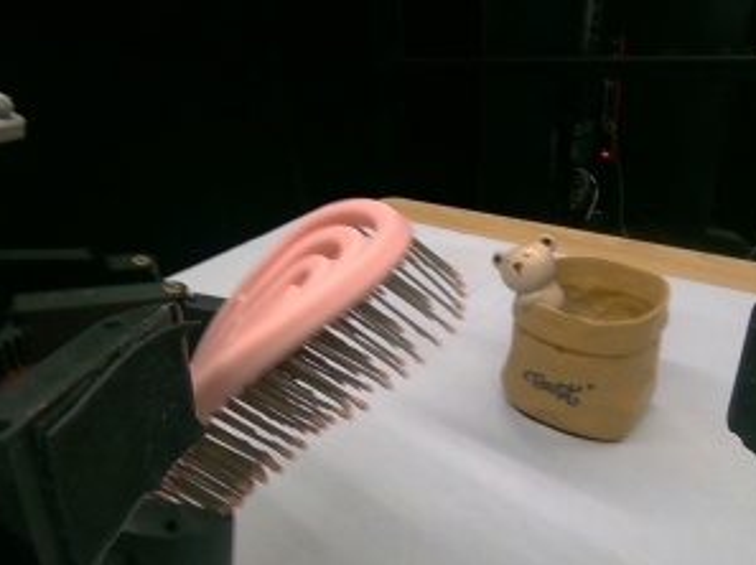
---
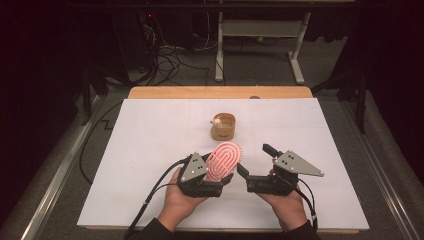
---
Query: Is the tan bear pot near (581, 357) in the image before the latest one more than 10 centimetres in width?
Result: Nope
